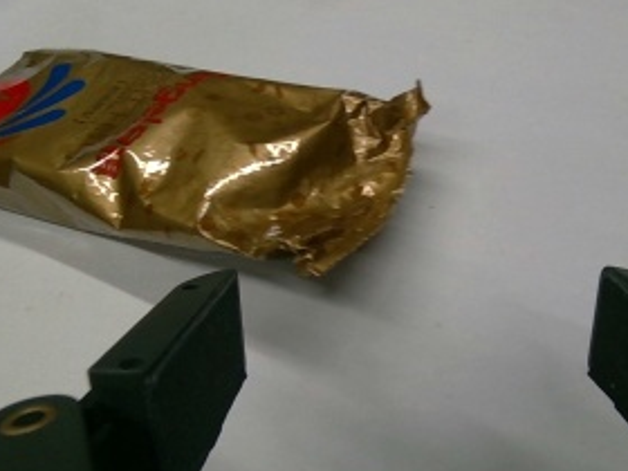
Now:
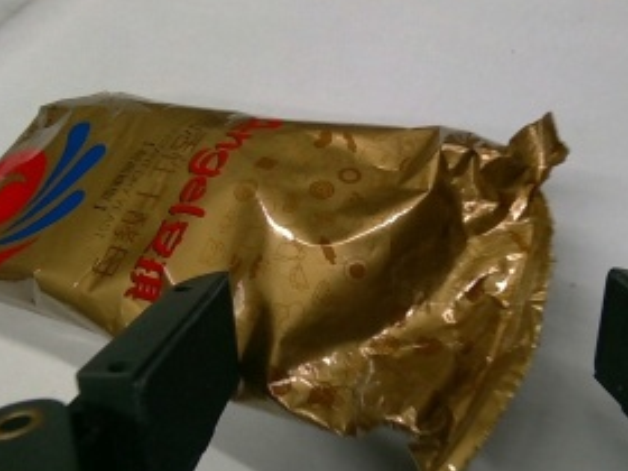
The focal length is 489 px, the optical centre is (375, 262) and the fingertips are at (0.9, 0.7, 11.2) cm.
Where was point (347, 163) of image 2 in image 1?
[275, 104]
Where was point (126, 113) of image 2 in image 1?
[102, 61]
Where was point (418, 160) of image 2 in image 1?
[326, 106]
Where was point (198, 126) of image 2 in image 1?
[162, 71]
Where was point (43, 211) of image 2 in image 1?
[26, 120]
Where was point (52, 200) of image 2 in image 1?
[35, 113]
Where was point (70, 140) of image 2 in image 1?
[52, 75]
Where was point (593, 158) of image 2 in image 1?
[461, 130]
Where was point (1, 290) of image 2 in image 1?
out of view
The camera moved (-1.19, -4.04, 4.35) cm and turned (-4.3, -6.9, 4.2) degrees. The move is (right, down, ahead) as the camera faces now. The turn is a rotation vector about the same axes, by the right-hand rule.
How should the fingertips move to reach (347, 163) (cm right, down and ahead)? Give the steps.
Match in image 1: (275, 104)
Lens distortion: small
Corrected for the turn = (275, 104) rotated by (4.3, 6.9, -4.2) degrees = (321, 72)
Parallax in y = 72 - 163 = -91 px
Pixels from centre = 72 - 262 = -190 px
Depth = (focal length × move down - pixels from centre × move ahead) / parallax = (489 × (-4.04) - (-190) × 4.35) / (-91) = (-1975.56 - (-826.5)) / (-91) = -1149.06 / (-91) = 12.6 cm
Right of the camera = (x - centre x) × depth / focal length = (347 - 375) × 12.6 / 489 = -0.7 cm
Down from the camera = (y - centre y) × depth / focal length = (163 - 262) × 12.6 / 489 = -2.6 cm
From the fingertips = (right, down, depth) - fingertips = (-0.7, -2.6, 12.6) - (0.9, 0.7, 11.2) = (-1.6, -3.3, 1.4) cm
Between the fingers? no
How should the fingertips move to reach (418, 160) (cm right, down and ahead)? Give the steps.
Match in image 1: (326, 106)
Lens distortion: small
Corrected for the turn = (326, 106) rotated by (4.3, 6.9, -4.2) degrees = (372, 68)
Parallax in y = 68 - 160 = -92 px
Pixels from centre = 68 - 262 = -194 px
Depth = (focal length × move down - pixels from centre × move ahead) / parallax = (489 × (-4.04) - (-194) × 4.35) / (-92) = (-1975.56 - (-843.9)) / (-92) = -1131.66 / (-92) = 12.3 cm
Right of the camera = (x - centre x) × depth / focal length = (418 - 375) × 12.3 / 489 = 1.1 cm
Down from the camera = (y - centre y) × depth / focal length = (160 - 262) × 12.3 / 489 = -2.6 cm
From the fingertips = (right, down, depth) - fingertips = (1.1, -2.6, 12.3) - (0.9, 0.7, 11.2) = (0.2, -3.3, 1.1) cm
Between the fingers? no
